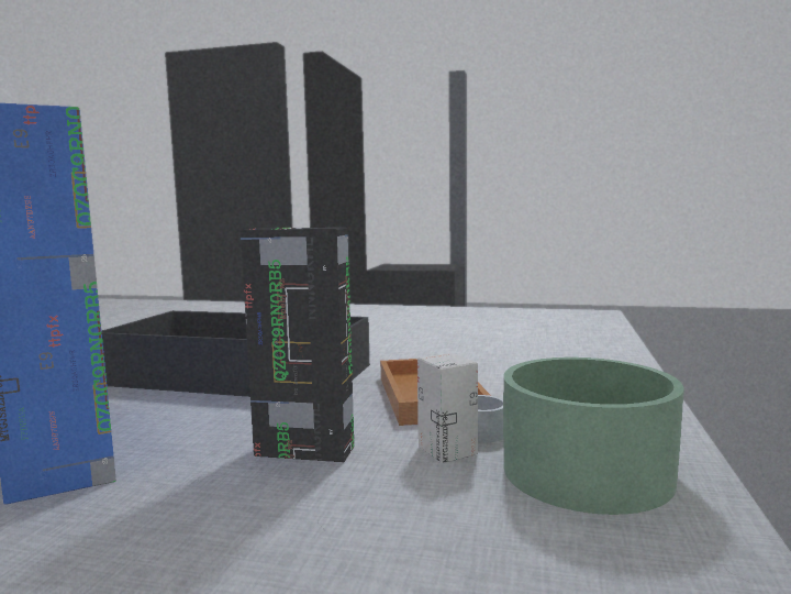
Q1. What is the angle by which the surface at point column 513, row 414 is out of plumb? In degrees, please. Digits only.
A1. 0

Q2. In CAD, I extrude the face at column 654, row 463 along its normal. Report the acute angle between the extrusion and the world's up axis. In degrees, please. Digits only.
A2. 89

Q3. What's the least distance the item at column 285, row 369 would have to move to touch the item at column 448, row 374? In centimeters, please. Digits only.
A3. 4.2

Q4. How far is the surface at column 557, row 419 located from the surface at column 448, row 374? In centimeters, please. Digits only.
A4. 7.6

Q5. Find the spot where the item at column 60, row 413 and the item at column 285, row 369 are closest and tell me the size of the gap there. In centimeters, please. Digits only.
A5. 7.9

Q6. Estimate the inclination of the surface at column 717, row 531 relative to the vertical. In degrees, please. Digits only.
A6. 90

